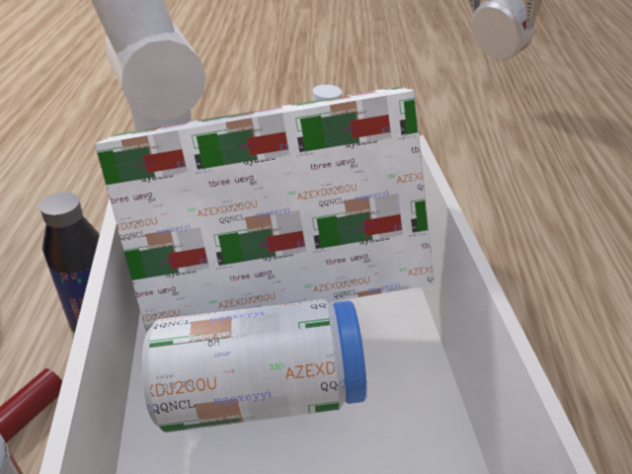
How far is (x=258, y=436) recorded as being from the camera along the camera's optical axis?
454mm

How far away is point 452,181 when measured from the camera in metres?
0.74

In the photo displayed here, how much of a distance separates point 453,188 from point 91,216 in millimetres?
441

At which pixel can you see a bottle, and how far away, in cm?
(68, 250), 46.4 cm

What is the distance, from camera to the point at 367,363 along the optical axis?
0.51m

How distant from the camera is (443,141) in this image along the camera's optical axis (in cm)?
82.0

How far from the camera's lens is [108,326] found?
16.66 inches

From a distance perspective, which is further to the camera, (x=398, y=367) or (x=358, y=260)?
(x=398, y=367)

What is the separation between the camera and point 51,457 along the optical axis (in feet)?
1.02

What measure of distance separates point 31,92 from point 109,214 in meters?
0.53

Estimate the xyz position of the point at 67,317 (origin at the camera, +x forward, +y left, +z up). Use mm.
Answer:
(518, 224, -72)

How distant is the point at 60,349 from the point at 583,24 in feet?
3.92

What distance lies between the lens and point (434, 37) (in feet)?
3.69

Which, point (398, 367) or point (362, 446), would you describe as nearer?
point (362, 446)

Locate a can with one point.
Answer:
(502, 28)

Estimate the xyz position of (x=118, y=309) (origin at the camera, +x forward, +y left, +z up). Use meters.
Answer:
(0.461, 0.158, -0.058)

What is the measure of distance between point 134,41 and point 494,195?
45.6 centimetres

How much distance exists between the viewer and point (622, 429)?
0.48 meters
